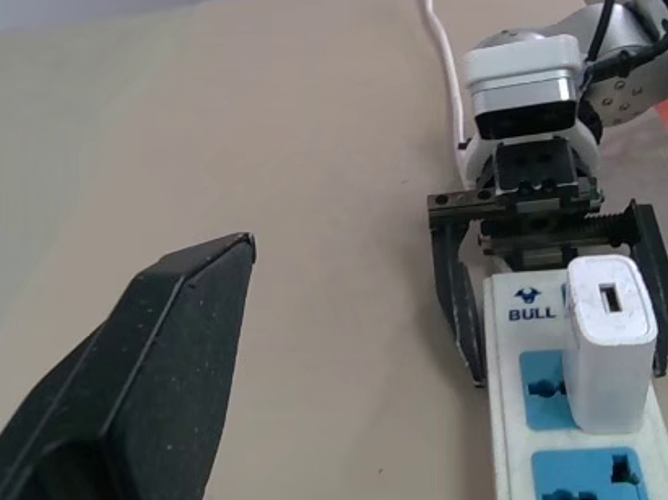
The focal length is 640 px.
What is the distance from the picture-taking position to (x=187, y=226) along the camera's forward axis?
1.325 feet

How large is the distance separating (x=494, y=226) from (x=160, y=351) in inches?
9.45

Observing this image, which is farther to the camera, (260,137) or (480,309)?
(260,137)

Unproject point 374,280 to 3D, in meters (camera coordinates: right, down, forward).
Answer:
(0.022, 0.015, 0.336)

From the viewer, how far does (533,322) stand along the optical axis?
0.801 feet

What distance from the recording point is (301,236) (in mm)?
376

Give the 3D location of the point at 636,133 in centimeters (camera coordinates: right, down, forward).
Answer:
(19.3, -7.4, 38.7)

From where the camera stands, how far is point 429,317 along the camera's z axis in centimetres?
30.9

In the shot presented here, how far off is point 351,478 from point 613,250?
0.501 ft

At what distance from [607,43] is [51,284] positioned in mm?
333

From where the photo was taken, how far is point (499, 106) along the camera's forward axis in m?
0.256

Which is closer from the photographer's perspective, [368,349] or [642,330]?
[642,330]

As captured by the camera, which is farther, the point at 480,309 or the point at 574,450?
the point at 480,309

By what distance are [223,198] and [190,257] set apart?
33.7cm

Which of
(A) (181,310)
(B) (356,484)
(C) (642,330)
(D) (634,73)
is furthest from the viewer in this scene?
(D) (634,73)

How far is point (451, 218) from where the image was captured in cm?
29.3

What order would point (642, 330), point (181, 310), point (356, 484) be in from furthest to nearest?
point (356, 484) > point (642, 330) > point (181, 310)

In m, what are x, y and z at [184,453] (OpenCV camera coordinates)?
(-0.017, 0.023, 0.076)

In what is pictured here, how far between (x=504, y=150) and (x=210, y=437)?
234 mm

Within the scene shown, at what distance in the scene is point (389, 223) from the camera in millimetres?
371

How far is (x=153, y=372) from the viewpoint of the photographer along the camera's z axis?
0.070 m

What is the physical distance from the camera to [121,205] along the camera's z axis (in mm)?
435

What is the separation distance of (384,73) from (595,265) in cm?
34.9
